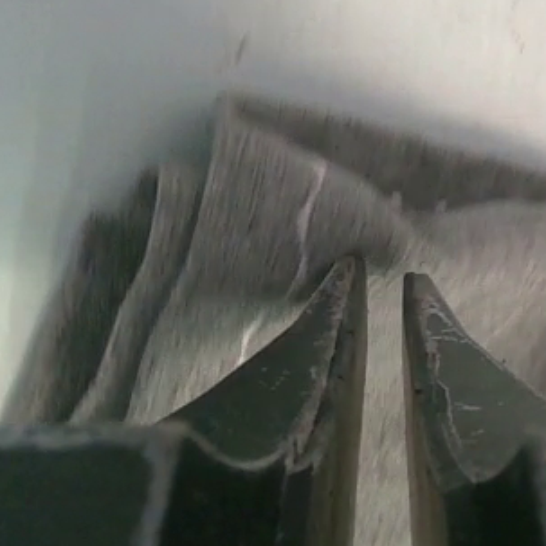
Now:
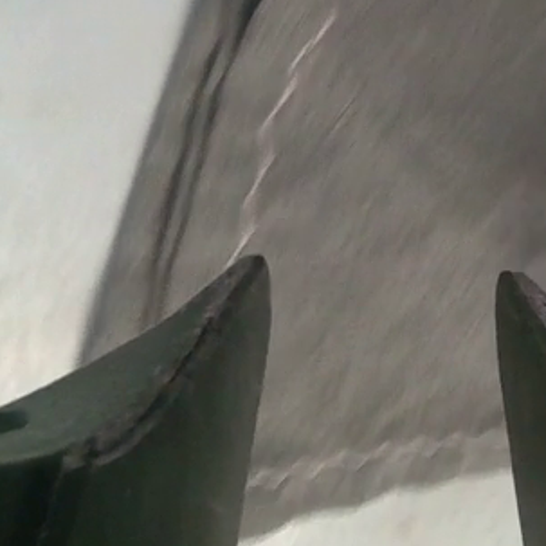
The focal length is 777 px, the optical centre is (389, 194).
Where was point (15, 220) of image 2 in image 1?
out of view
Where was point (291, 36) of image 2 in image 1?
hidden
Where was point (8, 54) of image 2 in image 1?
out of view
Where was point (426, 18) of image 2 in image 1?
hidden
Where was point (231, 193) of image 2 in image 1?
out of view
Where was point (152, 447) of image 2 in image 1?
on the gripper
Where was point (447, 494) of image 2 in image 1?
out of view
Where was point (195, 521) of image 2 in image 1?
on the gripper
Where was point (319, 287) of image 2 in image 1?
out of view
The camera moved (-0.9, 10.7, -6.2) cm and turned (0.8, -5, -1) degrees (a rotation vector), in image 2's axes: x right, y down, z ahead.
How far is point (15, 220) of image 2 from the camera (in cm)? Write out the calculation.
Same point in image 1: out of view, so can't triangulate
Estimated depth ≈ 19.4 cm
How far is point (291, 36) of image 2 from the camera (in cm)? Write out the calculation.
Same point in image 1: hidden, so can't triangulate
Estimated depth ≈ 23.2 cm
